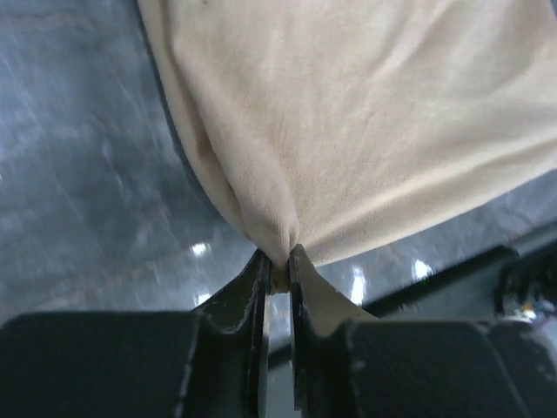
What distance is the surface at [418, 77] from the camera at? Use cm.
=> 17.3 cm.
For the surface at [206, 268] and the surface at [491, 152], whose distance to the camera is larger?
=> The surface at [491, 152].
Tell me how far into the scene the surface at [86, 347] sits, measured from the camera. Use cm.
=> 3.2 cm.
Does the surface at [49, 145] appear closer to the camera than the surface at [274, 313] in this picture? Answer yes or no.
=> Yes.
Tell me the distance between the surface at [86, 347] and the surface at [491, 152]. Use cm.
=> 24.8 cm.
